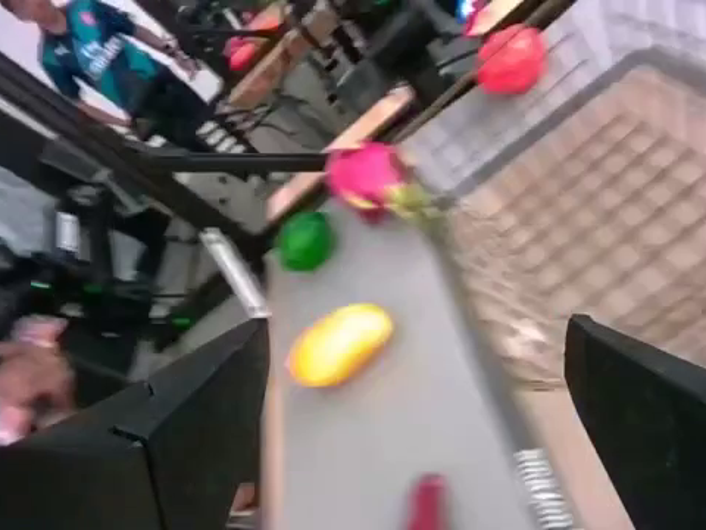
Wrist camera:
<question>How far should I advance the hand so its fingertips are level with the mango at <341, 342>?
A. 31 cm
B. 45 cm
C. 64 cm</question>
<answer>A.</answer>
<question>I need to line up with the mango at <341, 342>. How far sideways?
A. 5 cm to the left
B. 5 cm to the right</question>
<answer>A.</answer>
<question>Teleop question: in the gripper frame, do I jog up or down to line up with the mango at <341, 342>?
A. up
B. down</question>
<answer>B.</answer>
